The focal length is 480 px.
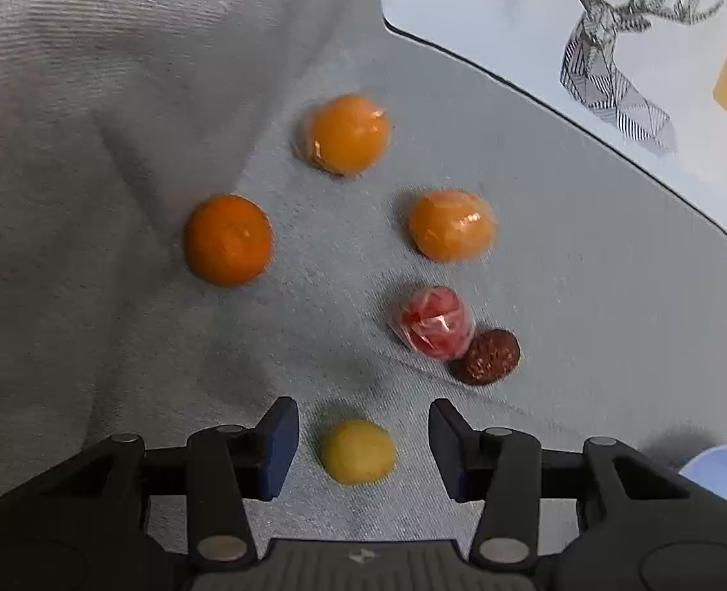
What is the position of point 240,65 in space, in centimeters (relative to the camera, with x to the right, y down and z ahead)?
(-4.6, -8.6, 16.1)

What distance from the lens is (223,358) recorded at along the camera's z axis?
193 millimetres

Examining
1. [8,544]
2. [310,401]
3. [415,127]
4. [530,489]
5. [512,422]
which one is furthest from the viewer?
[415,127]

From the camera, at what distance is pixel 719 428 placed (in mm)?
255

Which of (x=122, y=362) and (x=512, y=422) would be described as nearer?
(x=122, y=362)

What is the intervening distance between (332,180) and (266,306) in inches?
2.88

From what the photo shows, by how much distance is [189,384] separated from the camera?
185 mm

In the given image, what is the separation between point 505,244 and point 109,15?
21.6 cm

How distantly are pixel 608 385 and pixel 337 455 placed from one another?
0.162 m

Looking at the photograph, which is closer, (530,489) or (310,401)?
(530,489)

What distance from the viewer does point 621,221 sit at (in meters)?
0.284

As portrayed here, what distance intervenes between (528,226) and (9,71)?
0.825 ft

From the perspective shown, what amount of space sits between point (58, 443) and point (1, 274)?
0.068m

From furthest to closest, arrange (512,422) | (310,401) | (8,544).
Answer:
(512,422)
(310,401)
(8,544)

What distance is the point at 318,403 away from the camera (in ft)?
0.648

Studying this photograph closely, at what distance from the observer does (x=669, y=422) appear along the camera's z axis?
9.62 inches

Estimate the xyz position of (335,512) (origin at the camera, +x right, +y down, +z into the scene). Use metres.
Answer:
(-0.012, 0.089, 0.183)

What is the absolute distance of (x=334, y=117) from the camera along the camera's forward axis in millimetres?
209

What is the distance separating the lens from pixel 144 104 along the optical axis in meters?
0.116

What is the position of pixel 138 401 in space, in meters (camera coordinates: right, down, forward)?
(-0.090, 0.043, 0.174)

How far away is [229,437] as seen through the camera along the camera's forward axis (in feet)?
0.319

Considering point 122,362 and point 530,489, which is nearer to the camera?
point 530,489

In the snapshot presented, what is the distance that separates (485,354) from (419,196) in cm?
8.9
